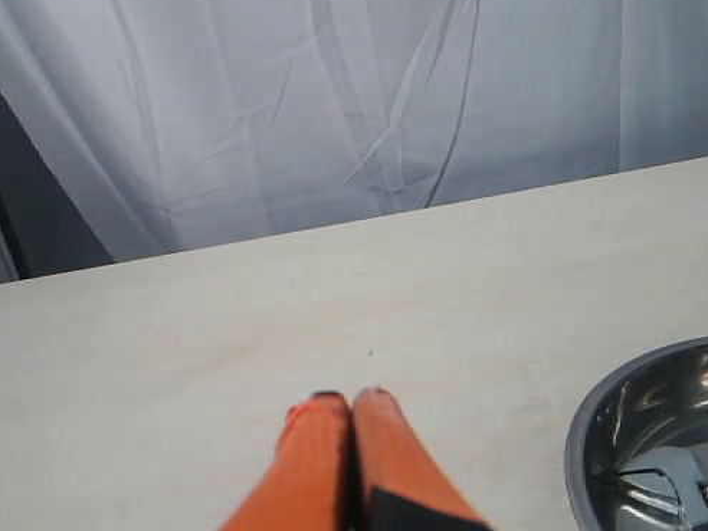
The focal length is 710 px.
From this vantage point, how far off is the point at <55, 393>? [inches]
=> 20.3 inches
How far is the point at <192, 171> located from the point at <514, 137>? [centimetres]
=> 34.4 centimetres
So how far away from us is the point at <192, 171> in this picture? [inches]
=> 28.8 inches
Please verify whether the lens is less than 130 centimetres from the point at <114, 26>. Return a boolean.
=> True
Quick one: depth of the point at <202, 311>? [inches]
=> 23.3 inches
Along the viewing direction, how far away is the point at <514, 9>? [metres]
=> 0.686 metres
